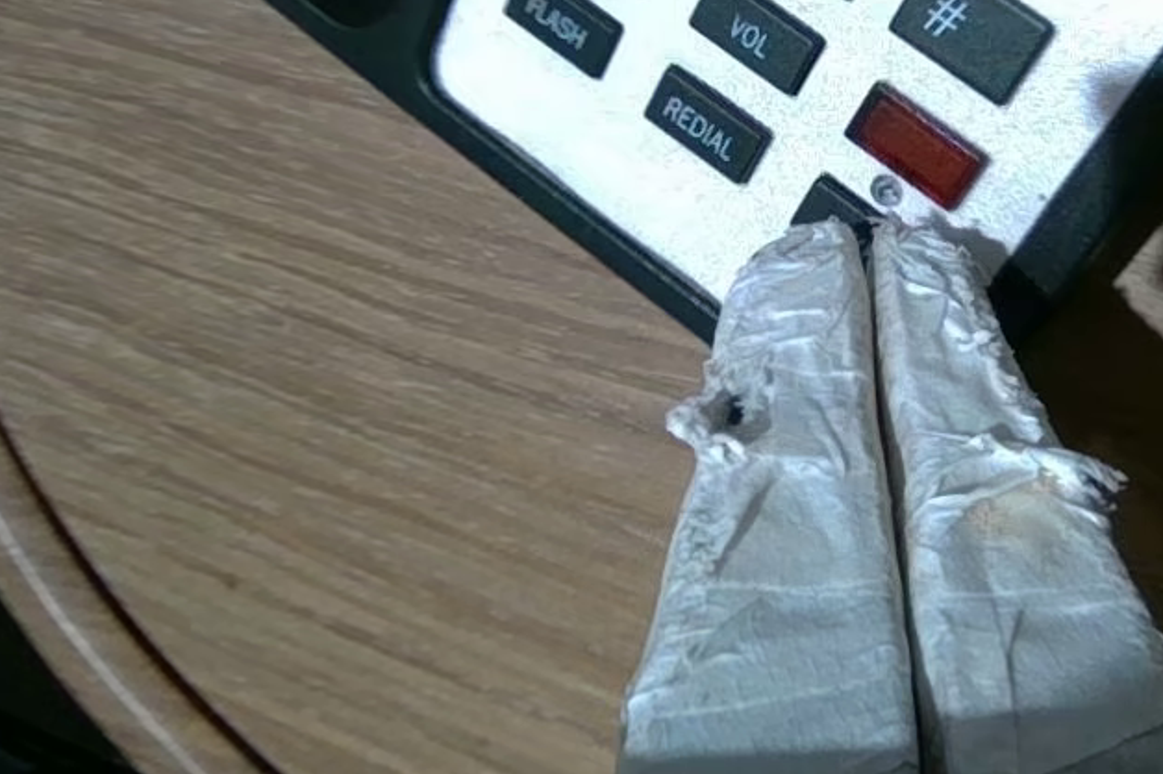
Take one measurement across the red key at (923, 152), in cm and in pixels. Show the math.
Physical size ≈ 1.4 cm
Edges: (861, 107), (970, 187)
Size in the image = √((970 - 861)² + (187 - 107)²) = 135 px
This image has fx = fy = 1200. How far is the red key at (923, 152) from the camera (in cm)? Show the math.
Distance = focal length · physical size / size in the image = 1200 · 1.4 / 135 = 12.4 cm
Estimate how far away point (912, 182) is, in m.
0.123
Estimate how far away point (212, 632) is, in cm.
22.1
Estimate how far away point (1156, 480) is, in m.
0.156
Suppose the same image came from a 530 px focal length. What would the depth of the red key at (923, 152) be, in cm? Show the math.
Distance = focal length · physical size / size in the image = 530 · 1.4 / 135 = 5.5 cm
